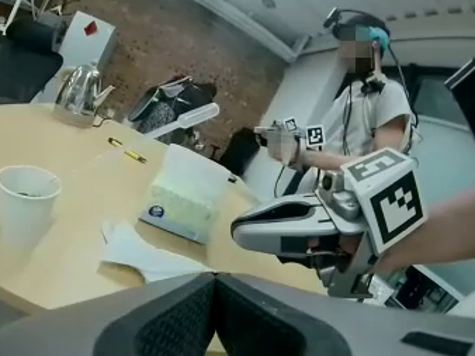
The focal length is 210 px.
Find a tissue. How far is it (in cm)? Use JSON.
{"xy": [141, 255], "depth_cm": 27.6}
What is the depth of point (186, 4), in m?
2.709
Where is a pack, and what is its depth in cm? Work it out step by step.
Pixel: (183, 200)
Endpoints: (171, 232), (203, 158)
Size in pixels = √((203 - 171)² + (232 - 158)²) = 81 px
Actual size ≈ 14.8 cm
Depth = focal length × actual size / size in pixels = 210 × 14.8 / 81 = 38.4 cm
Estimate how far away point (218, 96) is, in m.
3.243
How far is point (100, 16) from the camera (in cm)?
245.3
